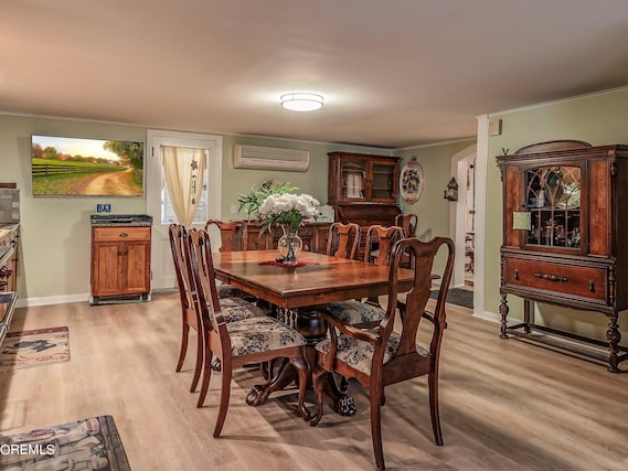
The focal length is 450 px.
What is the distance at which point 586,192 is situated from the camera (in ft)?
11.7

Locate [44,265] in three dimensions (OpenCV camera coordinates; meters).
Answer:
(-3.11, 0.34, 5.11)

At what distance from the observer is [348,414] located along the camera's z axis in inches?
99.8

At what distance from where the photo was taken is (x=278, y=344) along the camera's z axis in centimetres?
239

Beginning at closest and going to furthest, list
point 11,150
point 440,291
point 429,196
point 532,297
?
point 440,291 < point 532,297 < point 11,150 < point 429,196

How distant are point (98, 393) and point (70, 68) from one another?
7.50 feet

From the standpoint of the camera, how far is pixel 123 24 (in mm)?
2452

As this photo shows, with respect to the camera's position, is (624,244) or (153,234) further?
(153,234)

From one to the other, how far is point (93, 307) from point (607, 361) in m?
4.94

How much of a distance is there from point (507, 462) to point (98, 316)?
158 inches

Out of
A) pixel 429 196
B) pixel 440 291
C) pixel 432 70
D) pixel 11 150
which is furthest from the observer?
pixel 429 196

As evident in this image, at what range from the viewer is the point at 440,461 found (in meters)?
2.11

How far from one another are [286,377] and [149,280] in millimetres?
3098

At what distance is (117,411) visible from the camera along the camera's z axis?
8.31 ft

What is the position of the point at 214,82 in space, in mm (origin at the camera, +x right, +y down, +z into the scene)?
(-795, -1225, 3589)

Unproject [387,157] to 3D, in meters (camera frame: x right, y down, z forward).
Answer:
(1.17, -1.25, 7.25)

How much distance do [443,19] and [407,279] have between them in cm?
139

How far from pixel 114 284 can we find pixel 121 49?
3.05 meters

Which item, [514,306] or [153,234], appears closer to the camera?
[514,306]

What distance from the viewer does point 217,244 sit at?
619cm

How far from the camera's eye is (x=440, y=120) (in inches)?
203

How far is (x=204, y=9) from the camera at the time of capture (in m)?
2.27

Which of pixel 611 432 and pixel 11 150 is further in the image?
pixel 11 150
